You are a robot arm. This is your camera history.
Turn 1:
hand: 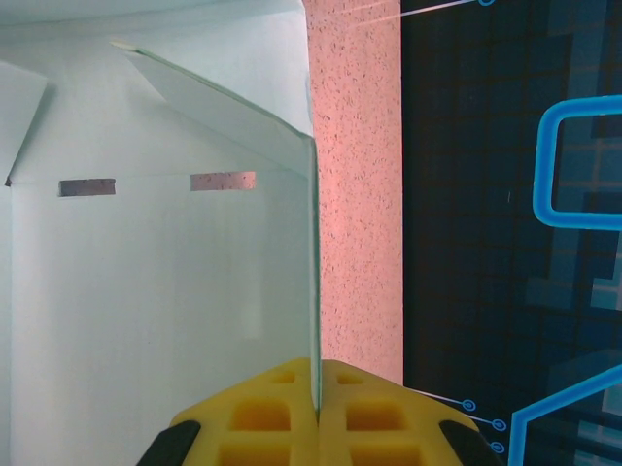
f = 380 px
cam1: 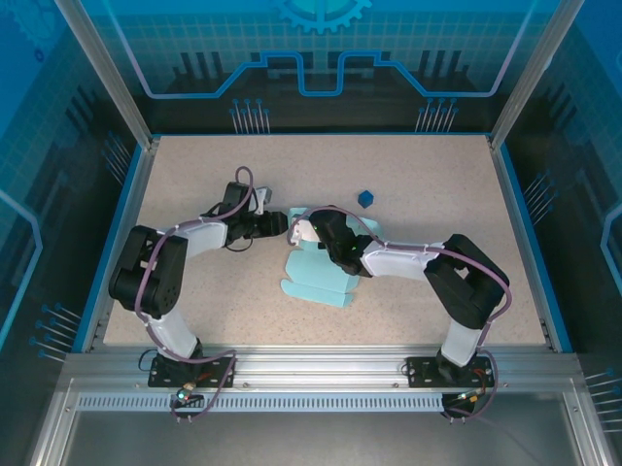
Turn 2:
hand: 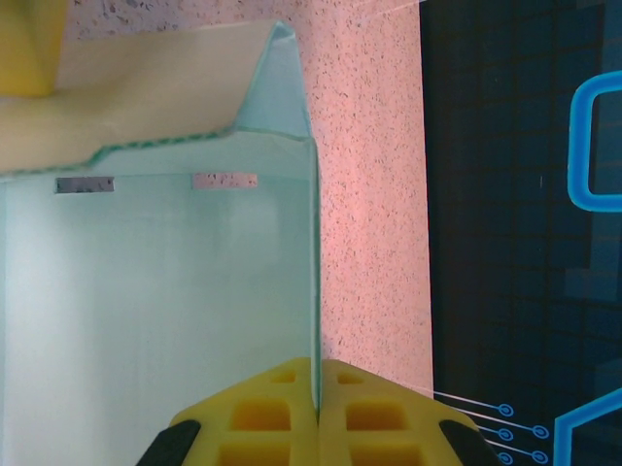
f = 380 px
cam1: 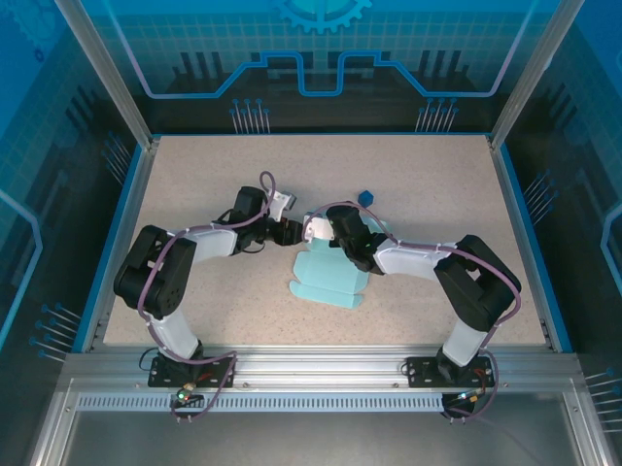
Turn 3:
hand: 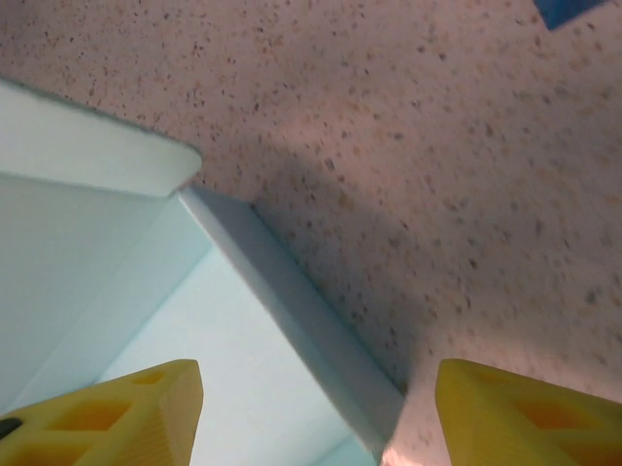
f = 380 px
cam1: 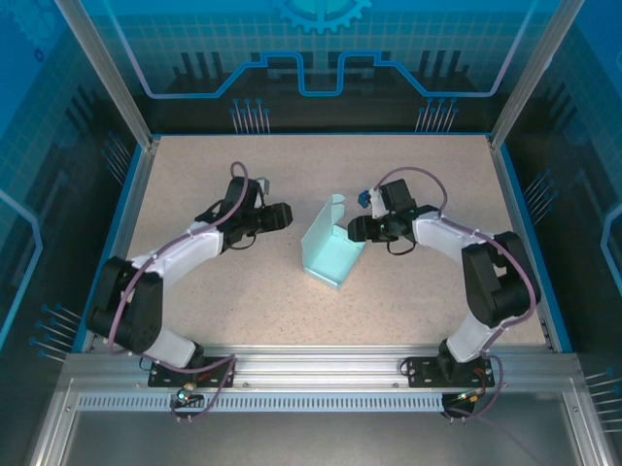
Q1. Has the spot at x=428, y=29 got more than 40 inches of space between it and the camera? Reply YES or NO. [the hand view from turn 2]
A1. NO

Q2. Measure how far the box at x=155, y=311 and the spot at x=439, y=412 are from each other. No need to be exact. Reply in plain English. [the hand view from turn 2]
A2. 5 inches or so.

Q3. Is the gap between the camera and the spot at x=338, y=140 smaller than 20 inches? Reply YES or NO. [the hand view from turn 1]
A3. YES

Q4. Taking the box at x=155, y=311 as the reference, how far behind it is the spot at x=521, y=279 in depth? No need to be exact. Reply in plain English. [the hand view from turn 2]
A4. Roughly 11 inches farther from the camera.

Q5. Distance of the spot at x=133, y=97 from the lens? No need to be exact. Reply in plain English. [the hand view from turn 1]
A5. Roughly 6 inches from the viewpoint.

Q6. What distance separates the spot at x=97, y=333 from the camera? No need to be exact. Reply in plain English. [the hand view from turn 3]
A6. Roughly 7 inches.

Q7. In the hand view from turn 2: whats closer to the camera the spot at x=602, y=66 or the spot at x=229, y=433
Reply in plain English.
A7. Closer: the spot at x=229, y=433

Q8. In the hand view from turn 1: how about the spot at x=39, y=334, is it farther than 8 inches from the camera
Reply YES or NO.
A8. NO

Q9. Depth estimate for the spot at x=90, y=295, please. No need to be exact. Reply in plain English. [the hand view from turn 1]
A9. 6 inches, roughly.

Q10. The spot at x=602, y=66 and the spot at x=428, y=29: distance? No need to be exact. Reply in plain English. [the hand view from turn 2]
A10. roughly 7 inches

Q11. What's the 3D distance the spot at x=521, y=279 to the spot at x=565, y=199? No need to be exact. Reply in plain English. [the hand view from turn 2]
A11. I'd say 4 inches.

